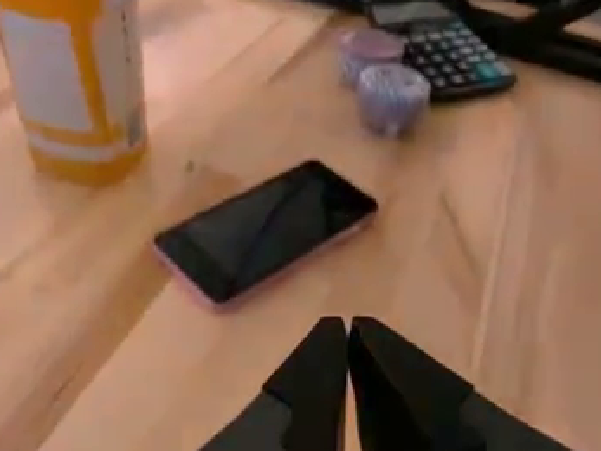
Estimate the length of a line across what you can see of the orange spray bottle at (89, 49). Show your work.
True size ≈ 8.3 cm
Opposite edges: (6, 56), (138, 45)
Size in pixels = √((138 - 6)² + (56 - 45)²) = 132 px
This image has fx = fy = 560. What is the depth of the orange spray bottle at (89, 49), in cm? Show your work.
Depth = focal length × true size / size in pixels = 560 × 8.3 / 132 = 35.2 cm
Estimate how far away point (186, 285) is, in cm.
35.8
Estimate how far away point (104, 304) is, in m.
0.34
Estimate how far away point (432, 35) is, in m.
0.66
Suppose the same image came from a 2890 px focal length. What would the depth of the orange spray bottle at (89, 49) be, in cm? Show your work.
Depth = focal length × true size / size in pixels = 2890 × 8.3 / 132 = 181.7 cm
